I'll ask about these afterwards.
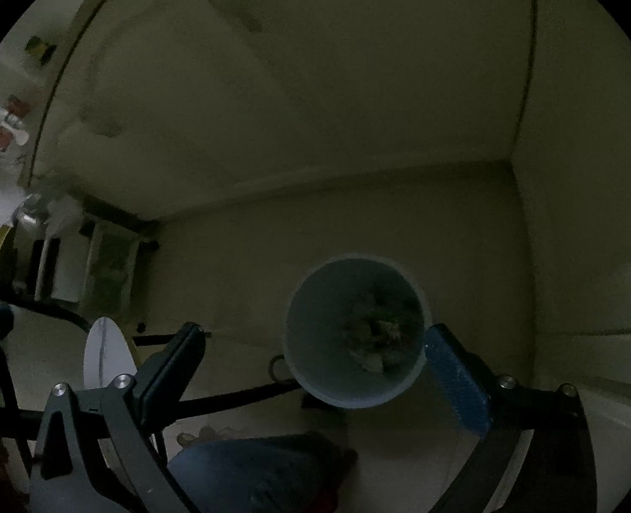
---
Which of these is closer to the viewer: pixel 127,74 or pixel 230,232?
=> Pixel 127,74.
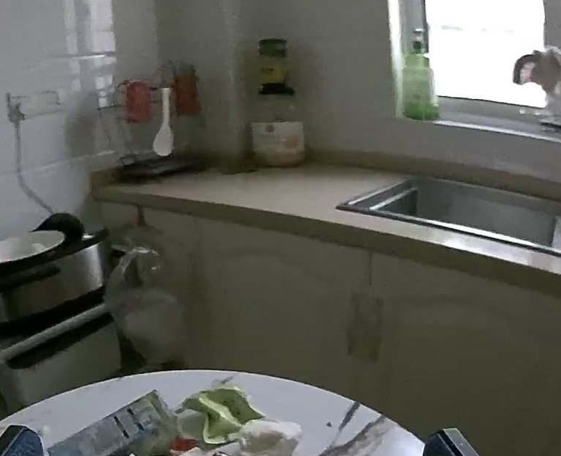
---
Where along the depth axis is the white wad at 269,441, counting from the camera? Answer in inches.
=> 15.1 inches.
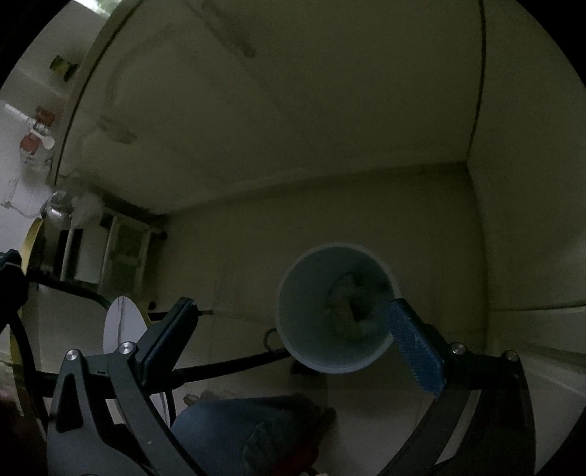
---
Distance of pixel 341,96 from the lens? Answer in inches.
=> 15.1 inches.
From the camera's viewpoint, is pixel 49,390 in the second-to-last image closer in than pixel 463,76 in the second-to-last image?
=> Yes.
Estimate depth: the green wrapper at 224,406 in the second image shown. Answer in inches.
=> 18.0 inches.
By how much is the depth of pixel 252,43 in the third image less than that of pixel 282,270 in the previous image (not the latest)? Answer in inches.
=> 25.8 inches.
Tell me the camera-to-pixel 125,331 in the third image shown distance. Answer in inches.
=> 15.4 inches.
